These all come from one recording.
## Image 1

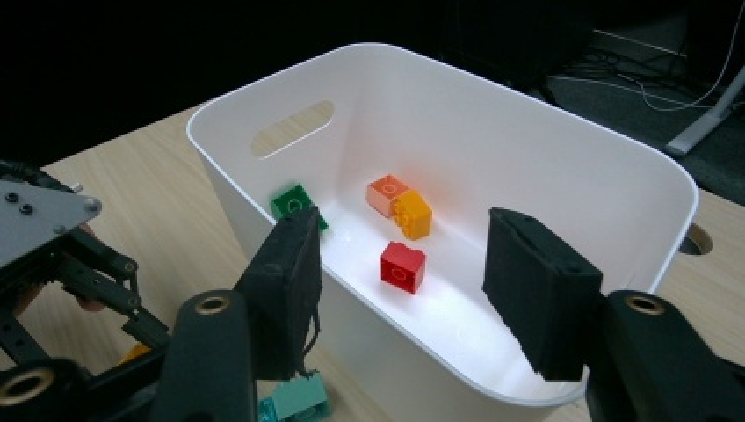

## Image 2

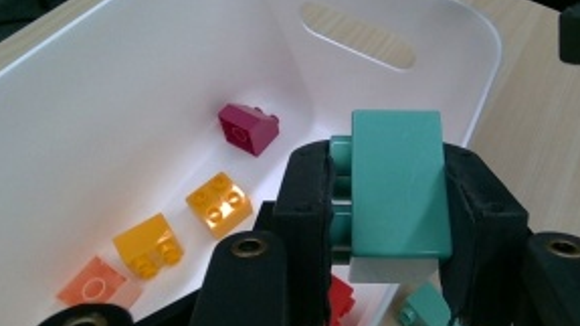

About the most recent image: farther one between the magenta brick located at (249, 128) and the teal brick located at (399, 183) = the magenta brick
